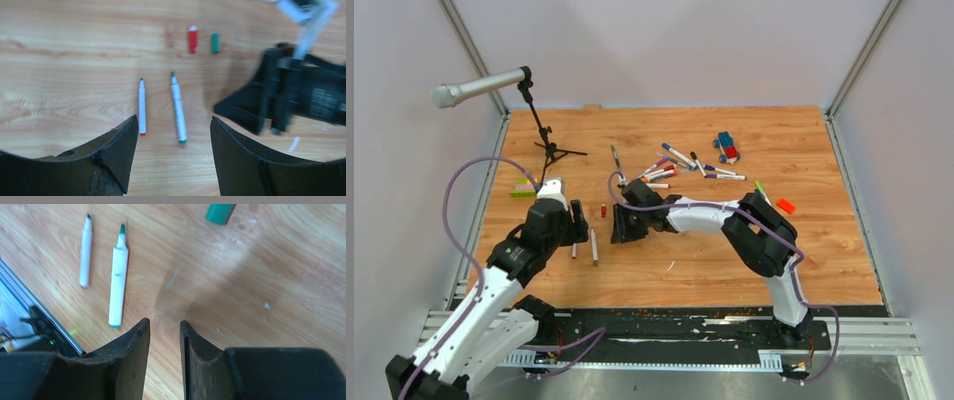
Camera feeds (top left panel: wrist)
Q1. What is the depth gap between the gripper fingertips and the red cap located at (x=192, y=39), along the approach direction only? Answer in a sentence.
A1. For the fingertips to be even with the red cap located at (x=192, y=39), the arm must advance 16.2 cm.

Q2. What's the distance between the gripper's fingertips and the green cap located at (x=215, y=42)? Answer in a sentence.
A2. Distance from the claw tips to the green cap located at (x=215, y=42) is estimated at 18.2 cm.

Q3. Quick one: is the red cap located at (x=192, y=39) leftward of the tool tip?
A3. no

